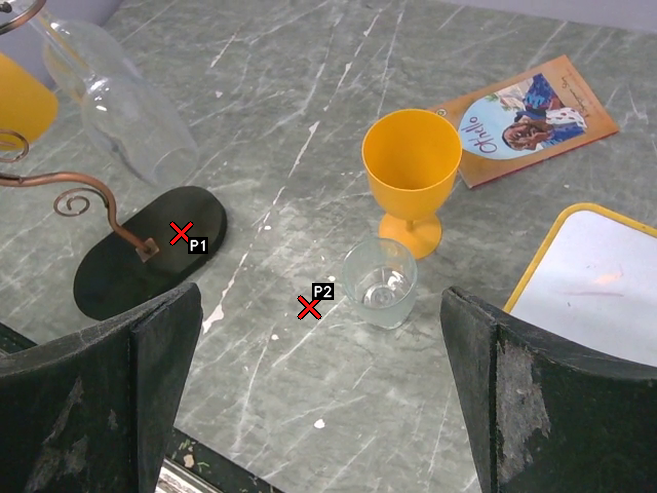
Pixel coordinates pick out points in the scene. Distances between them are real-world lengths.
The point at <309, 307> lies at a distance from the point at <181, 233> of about 0.20 metres.
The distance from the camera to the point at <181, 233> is 0.52 metres.
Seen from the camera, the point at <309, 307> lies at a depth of 0.47 metres.
